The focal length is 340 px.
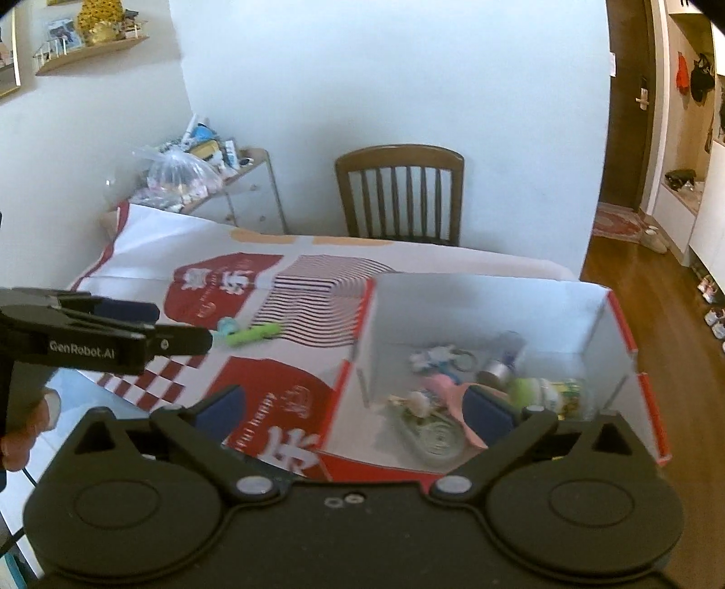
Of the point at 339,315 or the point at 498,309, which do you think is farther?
the point at 339,315

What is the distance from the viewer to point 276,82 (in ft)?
3.436

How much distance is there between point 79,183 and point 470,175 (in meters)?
1.362

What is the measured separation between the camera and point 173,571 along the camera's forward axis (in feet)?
0.106

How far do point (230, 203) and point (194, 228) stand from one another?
0.318m

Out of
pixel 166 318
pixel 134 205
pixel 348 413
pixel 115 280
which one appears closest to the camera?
pixel 348 413

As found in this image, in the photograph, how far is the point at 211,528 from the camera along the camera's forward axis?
0.043 meters

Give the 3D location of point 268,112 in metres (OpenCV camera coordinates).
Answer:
(-0.342, -0.779, 1.139)

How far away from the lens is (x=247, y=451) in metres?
0.330

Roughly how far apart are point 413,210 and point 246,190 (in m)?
0.640

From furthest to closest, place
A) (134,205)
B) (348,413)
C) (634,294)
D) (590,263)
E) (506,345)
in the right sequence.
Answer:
(590,263) → (634,294) → (134,205) → (506,345) → (348,413)

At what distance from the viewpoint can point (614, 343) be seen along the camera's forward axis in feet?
0.907

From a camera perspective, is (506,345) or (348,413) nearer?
(348,413)

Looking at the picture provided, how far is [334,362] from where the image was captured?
16.74 inches

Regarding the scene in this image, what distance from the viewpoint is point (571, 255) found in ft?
3.773

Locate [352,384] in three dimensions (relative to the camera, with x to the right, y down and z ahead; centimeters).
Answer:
(-0.3, 6.5, 28.9)

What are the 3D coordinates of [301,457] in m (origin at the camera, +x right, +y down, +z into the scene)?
(-0.057, 0.155, 0.329)

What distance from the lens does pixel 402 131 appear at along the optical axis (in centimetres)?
106.1

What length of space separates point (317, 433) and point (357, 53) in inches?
45.46

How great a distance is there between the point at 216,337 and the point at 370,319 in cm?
27.6

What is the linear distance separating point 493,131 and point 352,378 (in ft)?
3.455

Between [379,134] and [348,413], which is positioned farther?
[379,134]

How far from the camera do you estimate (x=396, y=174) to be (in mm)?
1170
